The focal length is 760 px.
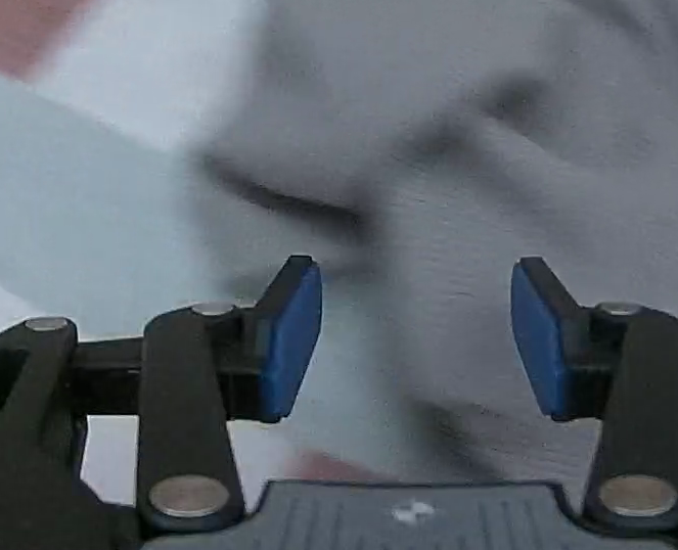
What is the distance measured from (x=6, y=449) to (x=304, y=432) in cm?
13.4

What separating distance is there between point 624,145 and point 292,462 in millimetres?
141

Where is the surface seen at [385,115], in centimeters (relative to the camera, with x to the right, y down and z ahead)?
(1.3, -4.5, 21.4)

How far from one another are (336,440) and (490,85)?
11.2 centimetres

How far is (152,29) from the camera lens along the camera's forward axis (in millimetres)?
251

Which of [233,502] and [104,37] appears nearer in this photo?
[233,502]

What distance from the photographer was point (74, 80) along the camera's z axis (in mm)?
239

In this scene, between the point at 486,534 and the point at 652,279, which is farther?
the point at 652,279

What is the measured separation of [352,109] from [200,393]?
0.15 m

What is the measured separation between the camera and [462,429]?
0.632 feet

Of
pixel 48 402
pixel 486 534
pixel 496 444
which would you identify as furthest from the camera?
pixel 496 444

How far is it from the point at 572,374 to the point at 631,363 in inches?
0.47

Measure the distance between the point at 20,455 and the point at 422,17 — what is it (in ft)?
0.65

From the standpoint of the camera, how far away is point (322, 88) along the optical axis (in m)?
0.22

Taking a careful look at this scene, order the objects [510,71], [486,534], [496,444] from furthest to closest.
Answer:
[510,71] > [496,444] > [486,534]

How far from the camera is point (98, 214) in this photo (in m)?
0.22

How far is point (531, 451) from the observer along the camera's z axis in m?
0.18

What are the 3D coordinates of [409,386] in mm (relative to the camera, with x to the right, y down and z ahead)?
(18, 30, 202)

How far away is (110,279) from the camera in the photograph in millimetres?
214

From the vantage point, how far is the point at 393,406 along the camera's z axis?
0.20 metres

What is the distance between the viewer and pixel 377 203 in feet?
0.69

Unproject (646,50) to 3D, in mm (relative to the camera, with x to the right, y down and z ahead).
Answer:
(110, -78, 251)
